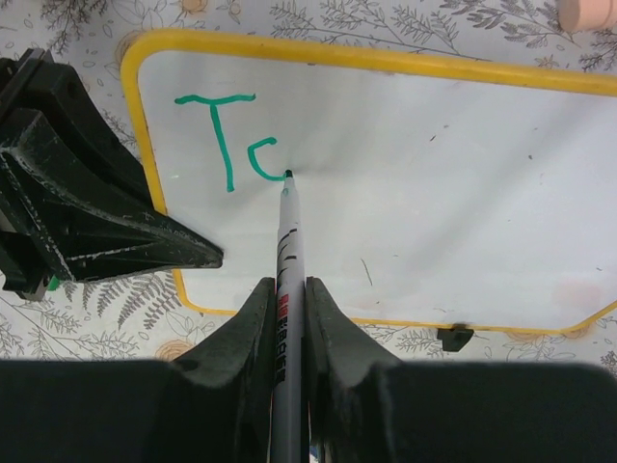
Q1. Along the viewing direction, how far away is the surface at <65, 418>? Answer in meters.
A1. The surface at <65, 418> sits about 0.030 meters away.

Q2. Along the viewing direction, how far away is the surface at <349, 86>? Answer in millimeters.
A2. About 152 millimeters.

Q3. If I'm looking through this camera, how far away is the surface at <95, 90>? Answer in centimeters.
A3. Approximately 30.3 centimeters.

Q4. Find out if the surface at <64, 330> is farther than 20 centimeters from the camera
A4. yes

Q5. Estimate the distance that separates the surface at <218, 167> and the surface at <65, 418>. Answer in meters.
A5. Around 0.162 meters, point to point.

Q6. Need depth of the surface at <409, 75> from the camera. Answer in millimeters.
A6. 148 millimeters.

